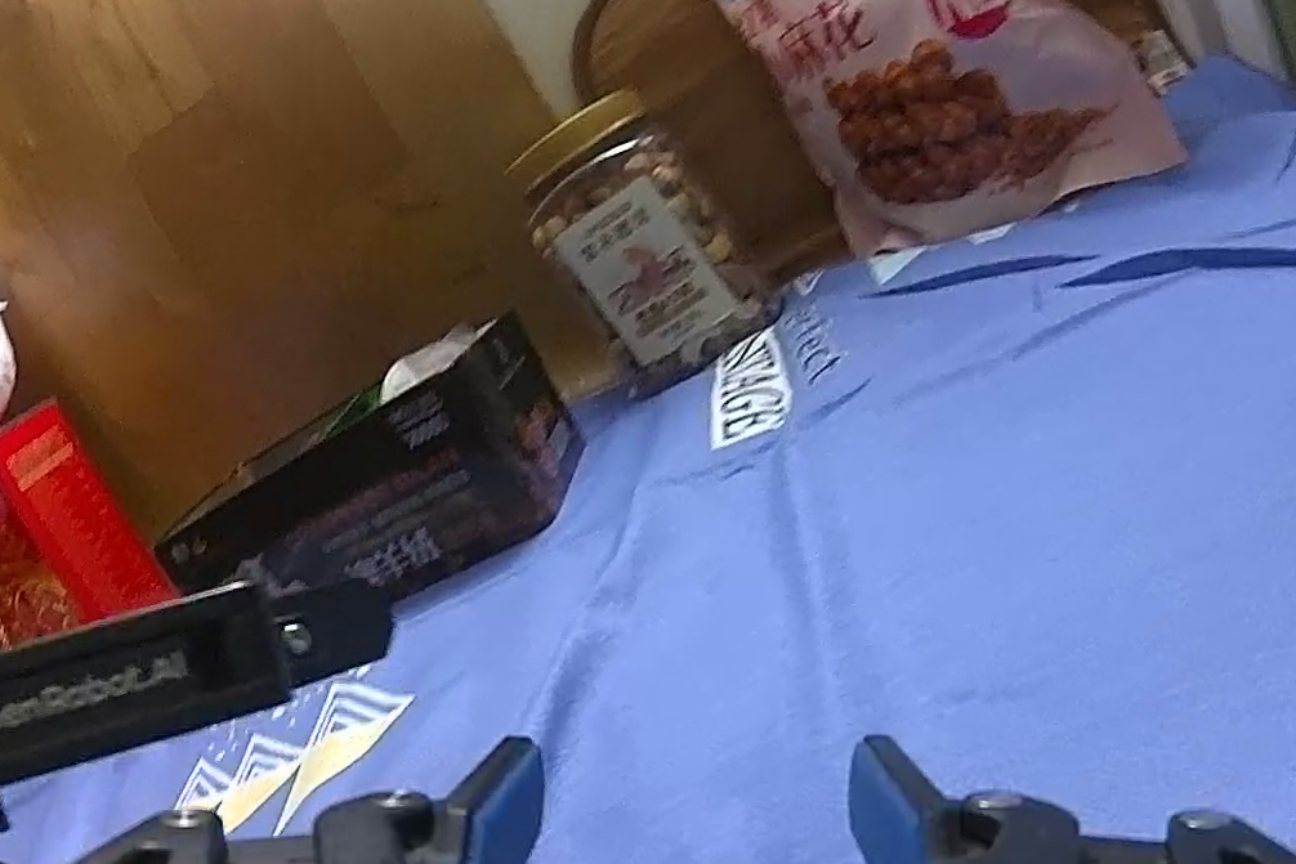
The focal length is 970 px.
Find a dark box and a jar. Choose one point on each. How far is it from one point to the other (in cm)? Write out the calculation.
Dark box: pixel (428, 484), depth ≈ 41.9 cm
Jar: pixel (621, 216), depth ≈ 49.2 cm
Difference across the image ≈ 16.7 cm
Depth difference = 49.2 - 41.9 = 7.3 cm
Total distance = √(difference across the image² + depth difference²) = √(16.7² + 7.3²) = 18.2 cm
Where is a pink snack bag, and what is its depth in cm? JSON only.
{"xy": [950, 94], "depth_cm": 42.2}
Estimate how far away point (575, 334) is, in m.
0.62
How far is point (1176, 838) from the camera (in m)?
0.08
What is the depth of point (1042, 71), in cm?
39.6
